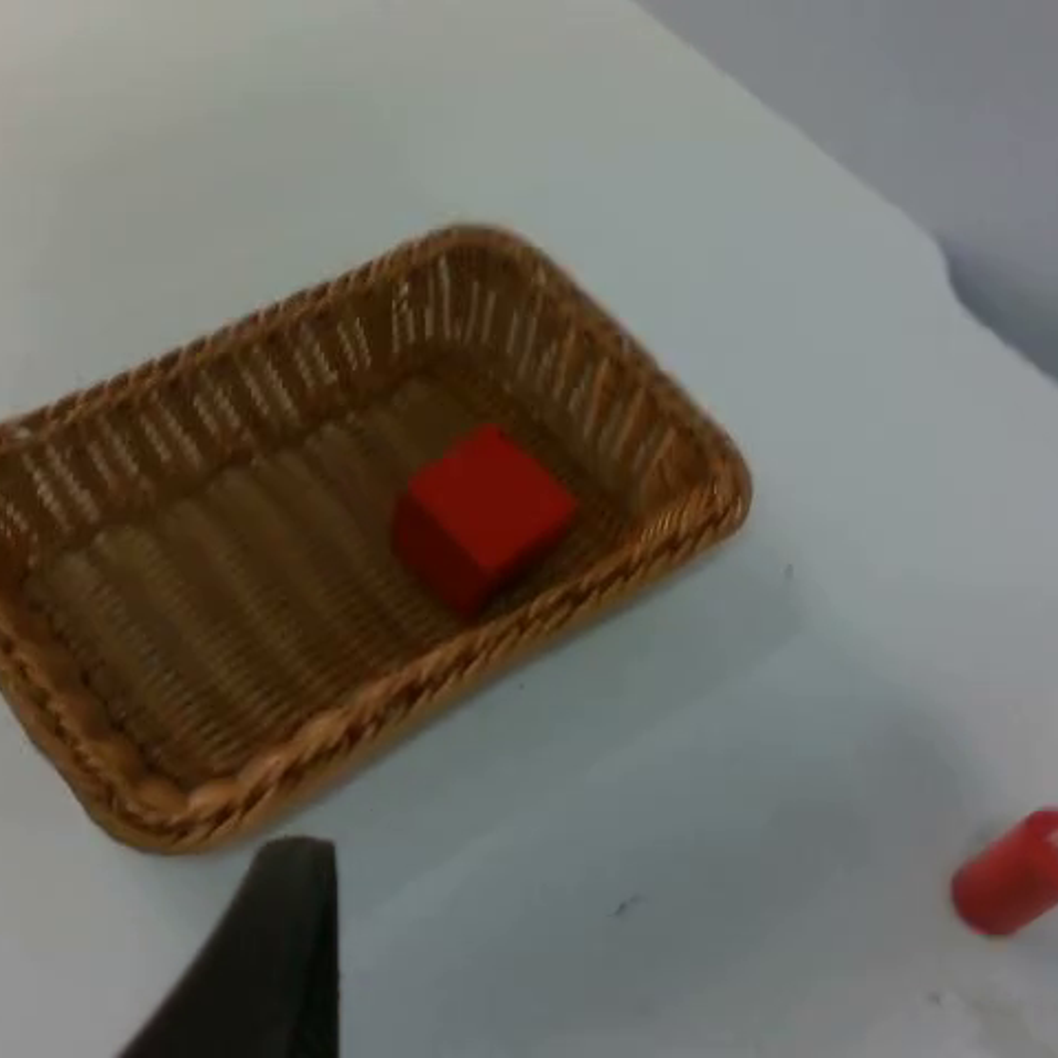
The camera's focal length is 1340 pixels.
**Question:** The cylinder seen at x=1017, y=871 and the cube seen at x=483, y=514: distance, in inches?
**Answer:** ~8.8 inches

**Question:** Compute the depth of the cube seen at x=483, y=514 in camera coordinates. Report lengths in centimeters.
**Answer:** ~51.3 centimeters

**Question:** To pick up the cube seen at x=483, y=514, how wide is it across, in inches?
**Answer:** ~2.6 inches

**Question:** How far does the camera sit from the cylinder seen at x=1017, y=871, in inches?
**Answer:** ~18.4 inches

